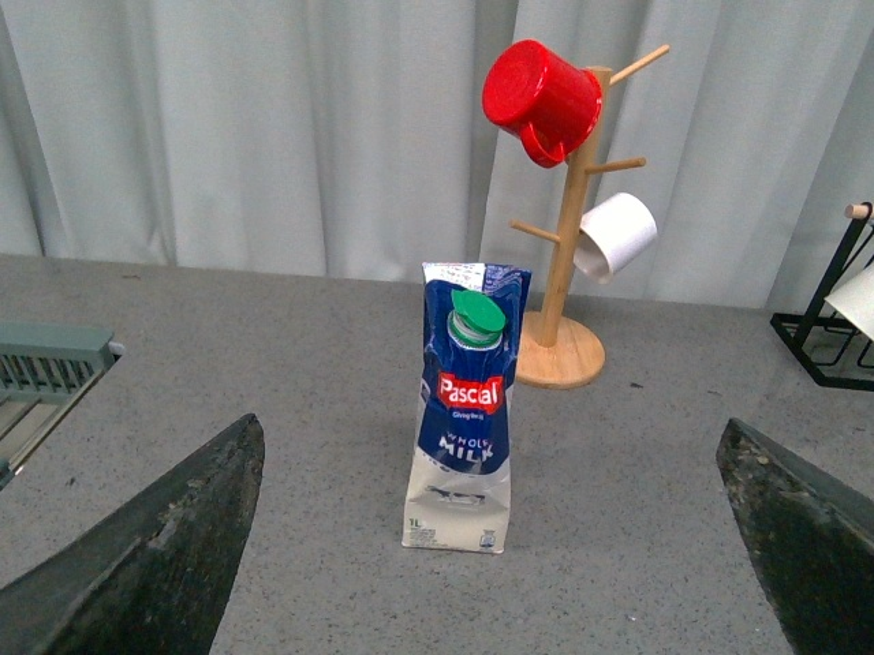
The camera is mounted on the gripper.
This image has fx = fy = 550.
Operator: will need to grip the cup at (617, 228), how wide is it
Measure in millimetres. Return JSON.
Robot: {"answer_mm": 62}
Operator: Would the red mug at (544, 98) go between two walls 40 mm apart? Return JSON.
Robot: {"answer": false}
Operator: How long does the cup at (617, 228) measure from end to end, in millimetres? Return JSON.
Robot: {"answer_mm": 89}
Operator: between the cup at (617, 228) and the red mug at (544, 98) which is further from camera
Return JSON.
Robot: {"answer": "cup"}
